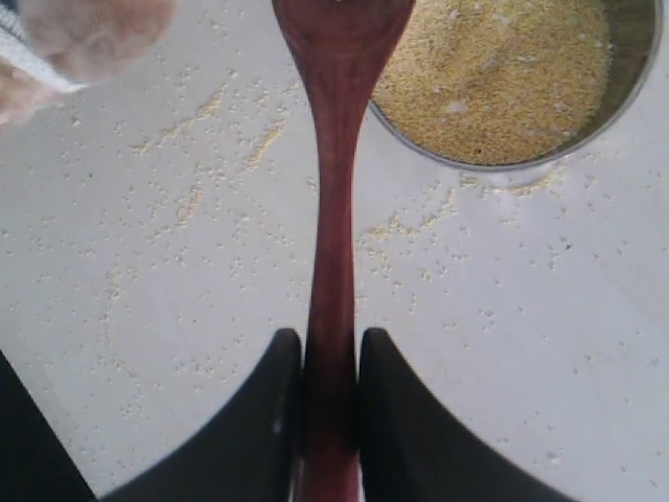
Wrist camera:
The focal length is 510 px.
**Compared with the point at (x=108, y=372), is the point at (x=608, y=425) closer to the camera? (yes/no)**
yes

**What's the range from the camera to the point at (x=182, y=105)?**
34.3 cm

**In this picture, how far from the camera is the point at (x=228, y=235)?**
33.7 cm

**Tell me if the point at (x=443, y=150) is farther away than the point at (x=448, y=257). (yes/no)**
no

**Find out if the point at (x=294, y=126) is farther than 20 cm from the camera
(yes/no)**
yes

